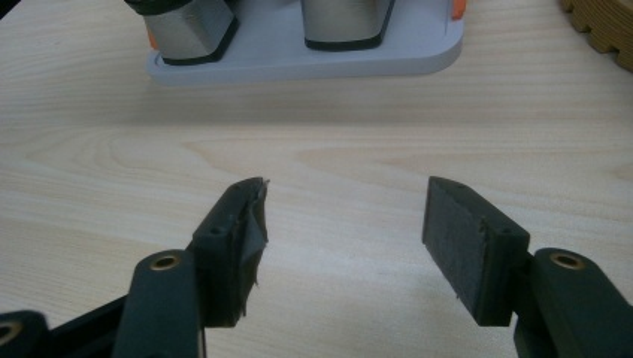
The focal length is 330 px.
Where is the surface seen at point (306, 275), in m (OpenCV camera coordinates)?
(-0.004, 0.044, 0.149)

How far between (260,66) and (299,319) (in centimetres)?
16.1

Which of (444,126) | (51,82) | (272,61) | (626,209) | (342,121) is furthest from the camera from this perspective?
(51,82)

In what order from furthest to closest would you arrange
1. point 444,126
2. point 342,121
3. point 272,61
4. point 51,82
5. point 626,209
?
point 51,82 > point 272,61 > point 342,121 > point 444,126 > point 626,209

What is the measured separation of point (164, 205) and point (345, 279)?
0.120 meters

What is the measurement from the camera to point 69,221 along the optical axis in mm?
211

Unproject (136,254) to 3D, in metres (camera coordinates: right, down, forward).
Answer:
(-0.101, 0.043, 0.182)

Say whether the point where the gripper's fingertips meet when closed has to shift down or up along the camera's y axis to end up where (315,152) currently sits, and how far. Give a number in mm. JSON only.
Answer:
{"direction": "up", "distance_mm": 21}

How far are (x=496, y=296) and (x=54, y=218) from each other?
0.260m

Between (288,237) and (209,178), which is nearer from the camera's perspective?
(288,237)

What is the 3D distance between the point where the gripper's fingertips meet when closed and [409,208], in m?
0.053

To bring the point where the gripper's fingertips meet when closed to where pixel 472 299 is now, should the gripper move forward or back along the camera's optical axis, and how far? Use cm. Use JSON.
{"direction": "back", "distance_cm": 3.9}

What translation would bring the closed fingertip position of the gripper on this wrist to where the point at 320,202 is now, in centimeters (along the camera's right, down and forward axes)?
(-0.7, 0.5, 5.4)

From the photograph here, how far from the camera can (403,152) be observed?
6.59 inches

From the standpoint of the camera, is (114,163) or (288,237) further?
(114,163)

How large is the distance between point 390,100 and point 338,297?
11.3cm

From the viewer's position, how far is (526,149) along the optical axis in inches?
5.91

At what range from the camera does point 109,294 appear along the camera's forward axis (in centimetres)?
17.3

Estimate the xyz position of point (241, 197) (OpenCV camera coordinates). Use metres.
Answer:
(-0.020, 0.005, 0.087)

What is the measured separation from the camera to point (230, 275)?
0.069m

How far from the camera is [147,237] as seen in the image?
7.32 inches

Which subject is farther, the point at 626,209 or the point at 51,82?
the point at 51,82

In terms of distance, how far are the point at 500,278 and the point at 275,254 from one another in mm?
109

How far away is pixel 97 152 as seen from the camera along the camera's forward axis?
0.788 feet

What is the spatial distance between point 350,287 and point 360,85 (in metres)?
0.121

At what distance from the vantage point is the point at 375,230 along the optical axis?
15.1cm

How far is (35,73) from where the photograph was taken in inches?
13.39
